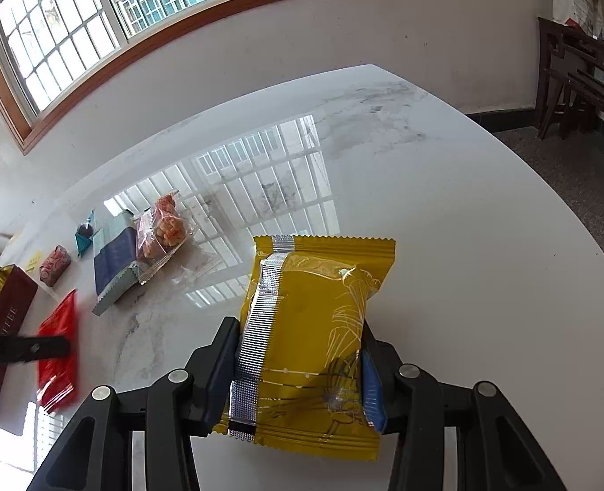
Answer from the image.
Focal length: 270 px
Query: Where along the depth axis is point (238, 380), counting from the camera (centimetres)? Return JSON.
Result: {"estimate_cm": 8.9}
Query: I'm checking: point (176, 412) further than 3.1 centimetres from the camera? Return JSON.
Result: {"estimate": true}
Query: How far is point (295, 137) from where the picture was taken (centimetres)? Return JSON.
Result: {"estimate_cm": 28.2}
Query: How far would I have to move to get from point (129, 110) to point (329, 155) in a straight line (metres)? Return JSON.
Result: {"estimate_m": 1.110}
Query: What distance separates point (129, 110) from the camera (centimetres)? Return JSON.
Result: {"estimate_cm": 88.6}
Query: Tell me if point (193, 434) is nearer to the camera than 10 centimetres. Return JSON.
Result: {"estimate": true}
